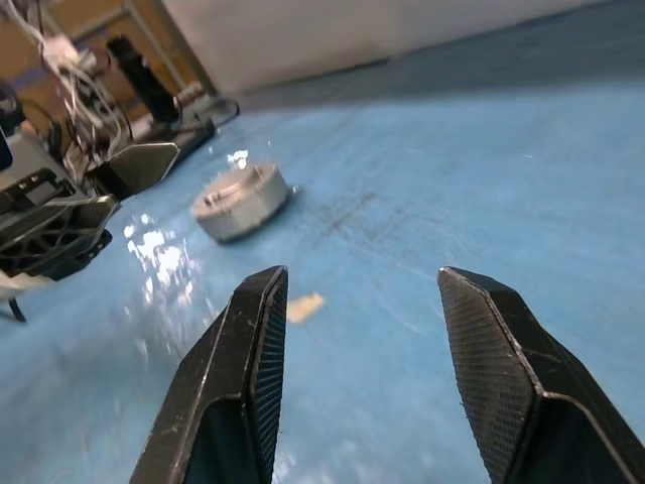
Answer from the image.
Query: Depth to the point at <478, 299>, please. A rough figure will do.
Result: 8 cm
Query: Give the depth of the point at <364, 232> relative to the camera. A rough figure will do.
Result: 29 cm
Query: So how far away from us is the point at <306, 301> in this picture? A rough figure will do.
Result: 26 cm
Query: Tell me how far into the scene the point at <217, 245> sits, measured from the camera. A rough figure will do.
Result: 38 cm
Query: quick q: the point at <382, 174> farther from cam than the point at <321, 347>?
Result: yes
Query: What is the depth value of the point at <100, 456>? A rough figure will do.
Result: 22 cm
